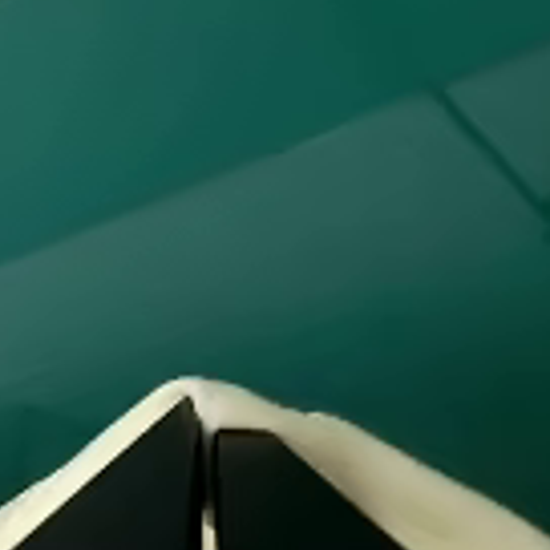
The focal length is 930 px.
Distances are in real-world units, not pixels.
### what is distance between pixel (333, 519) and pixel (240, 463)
approx. 2.2 centimeters

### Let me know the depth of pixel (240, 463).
approx. 13.4 centimeters

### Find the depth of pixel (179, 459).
approx. 13.6 centimeters

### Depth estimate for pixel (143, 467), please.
approx. 13.1 centimeters

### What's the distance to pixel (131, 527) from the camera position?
approx. 11.4 centimeters

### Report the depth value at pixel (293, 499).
approx. 12.2 centimeters

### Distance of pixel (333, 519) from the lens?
approx. 11.6 centimeters

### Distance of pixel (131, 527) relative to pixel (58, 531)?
approx. 0.9 centimeters

